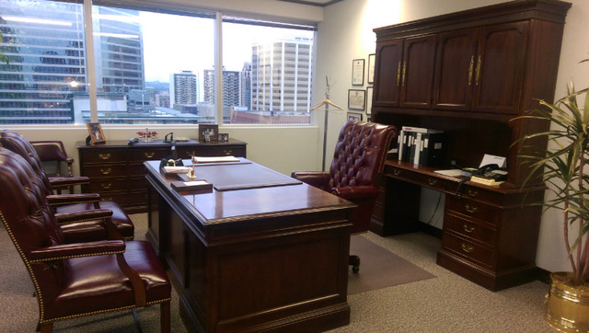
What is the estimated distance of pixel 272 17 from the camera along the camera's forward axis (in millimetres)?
5844

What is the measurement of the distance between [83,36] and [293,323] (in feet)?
14.1

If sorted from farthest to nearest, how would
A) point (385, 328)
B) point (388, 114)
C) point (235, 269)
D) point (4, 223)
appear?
point (388, 114) → point (385, 328) → point (235, 269) → point (4, 223)

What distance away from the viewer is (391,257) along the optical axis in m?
3.69

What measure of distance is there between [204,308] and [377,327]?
1.10 meters

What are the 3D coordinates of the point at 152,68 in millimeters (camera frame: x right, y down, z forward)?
(-1864, -1285, 5320)

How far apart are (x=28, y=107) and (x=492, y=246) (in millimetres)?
5043

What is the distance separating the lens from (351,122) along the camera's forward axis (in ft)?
12.0

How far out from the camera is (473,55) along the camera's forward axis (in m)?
3.32

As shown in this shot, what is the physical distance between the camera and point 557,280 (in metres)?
2.72

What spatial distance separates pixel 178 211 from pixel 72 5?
368 cm

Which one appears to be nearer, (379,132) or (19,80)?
(379,132)

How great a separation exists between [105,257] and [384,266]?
2.23m

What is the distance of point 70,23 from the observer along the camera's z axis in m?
4.76

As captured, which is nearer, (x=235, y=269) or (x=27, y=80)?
(x=235, y=269)

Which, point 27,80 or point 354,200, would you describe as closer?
point 354,200

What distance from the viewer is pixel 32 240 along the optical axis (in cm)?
178

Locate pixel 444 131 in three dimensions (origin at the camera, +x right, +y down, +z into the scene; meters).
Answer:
(1.52, -0.36, 4.10)

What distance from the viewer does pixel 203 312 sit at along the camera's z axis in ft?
7.20

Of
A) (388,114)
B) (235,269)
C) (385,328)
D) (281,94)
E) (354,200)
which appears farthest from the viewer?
(281,94)

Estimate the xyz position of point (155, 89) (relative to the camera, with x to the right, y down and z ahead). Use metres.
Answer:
(-1.83, -1.02, 5.38)

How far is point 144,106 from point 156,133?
0.45 meters

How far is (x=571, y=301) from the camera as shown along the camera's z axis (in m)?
2.59
